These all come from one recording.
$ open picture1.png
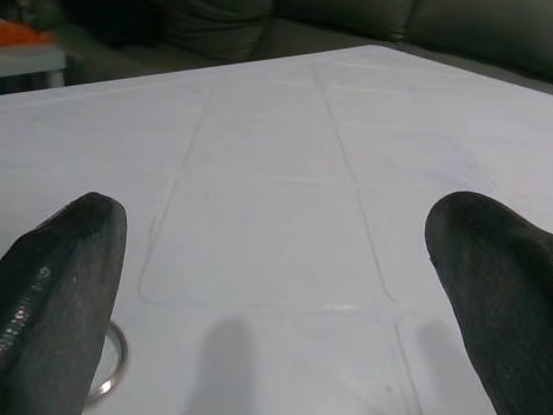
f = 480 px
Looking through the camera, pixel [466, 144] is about 409mm away.
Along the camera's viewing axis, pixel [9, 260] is 67mm out.
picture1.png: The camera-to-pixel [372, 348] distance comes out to 189mm.
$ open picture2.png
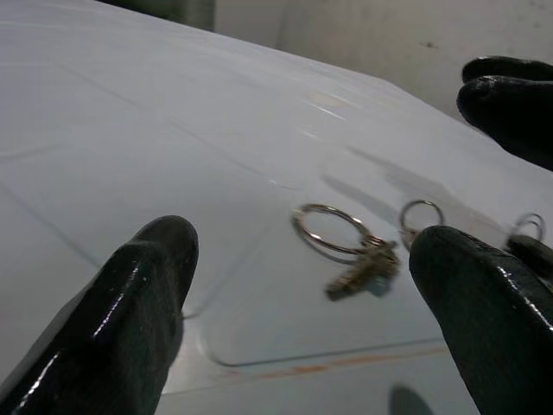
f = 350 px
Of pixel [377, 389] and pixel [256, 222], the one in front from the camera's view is pixel [377, 389].
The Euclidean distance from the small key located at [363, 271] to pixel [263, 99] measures 263mm.
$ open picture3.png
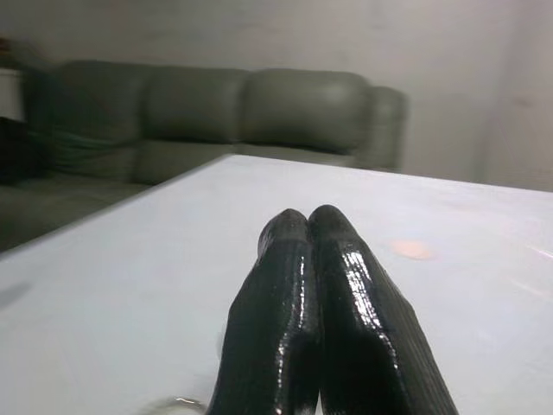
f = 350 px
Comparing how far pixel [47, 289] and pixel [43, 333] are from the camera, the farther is pixel [47, 289].
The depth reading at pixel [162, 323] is 259mm.
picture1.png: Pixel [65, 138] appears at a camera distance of 297mm.
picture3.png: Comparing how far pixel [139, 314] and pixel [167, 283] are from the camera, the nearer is pixel [139, 314].
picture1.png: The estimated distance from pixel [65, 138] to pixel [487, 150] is 326mm.
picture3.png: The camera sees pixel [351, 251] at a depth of 71mm.
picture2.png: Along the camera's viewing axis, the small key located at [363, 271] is 154mm out.
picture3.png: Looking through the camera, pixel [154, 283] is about 307mm away.
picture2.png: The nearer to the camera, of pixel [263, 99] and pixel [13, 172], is pixel [13, 172].
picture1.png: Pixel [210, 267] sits 214mm from the camera.
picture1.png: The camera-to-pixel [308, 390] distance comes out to 168mm.
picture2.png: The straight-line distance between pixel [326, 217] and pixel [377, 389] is 96mm.
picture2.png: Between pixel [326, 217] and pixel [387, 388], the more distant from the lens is pixel [326, 217].
